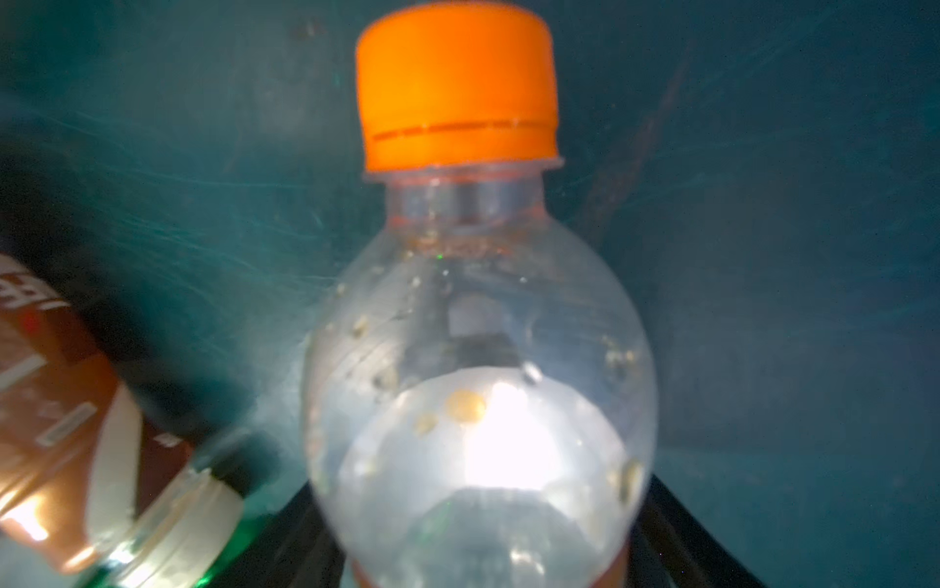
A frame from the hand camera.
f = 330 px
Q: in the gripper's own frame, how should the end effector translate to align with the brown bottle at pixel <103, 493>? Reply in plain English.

For a straight-on approach to the brown bottle at pixel <103, 493>, shift the end effector 106 mm to the left and 10 mm down.

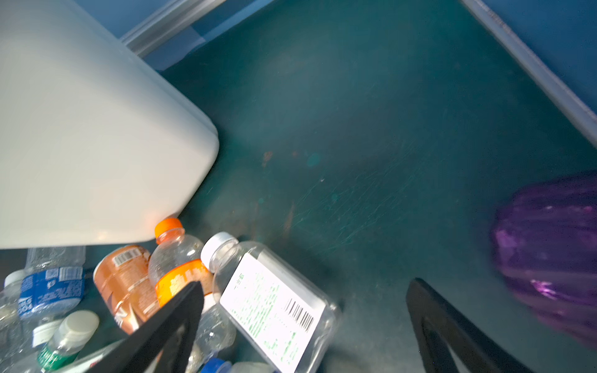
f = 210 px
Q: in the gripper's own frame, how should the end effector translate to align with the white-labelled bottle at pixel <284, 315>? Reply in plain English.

For a straight-on approach to the white-labelled bottle at pixel <284, 315>, shift the end effector 11 mm to the left and 104 mm down.

